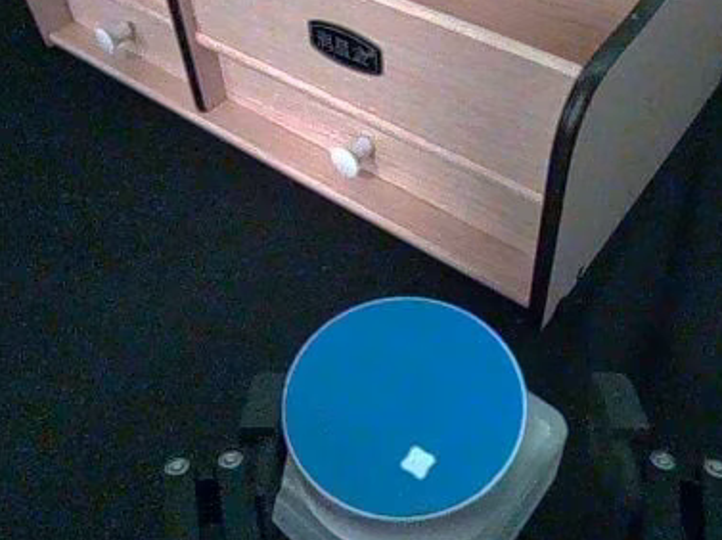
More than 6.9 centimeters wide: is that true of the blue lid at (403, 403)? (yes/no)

No

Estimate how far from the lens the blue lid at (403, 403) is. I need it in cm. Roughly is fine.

Roughly 16 centimeters.

